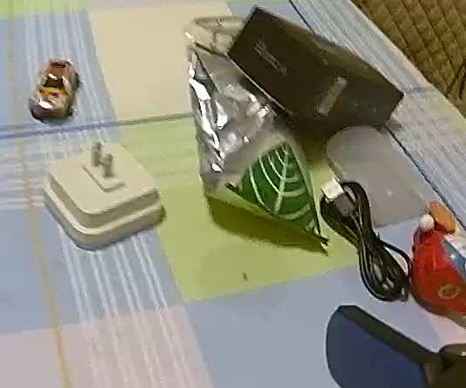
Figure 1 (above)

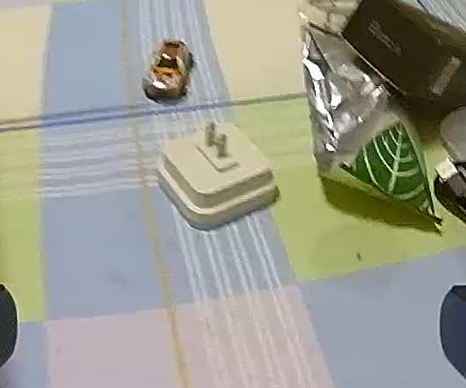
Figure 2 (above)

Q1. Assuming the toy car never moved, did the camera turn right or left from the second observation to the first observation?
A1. right

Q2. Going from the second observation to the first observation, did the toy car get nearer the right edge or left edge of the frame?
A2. left edge

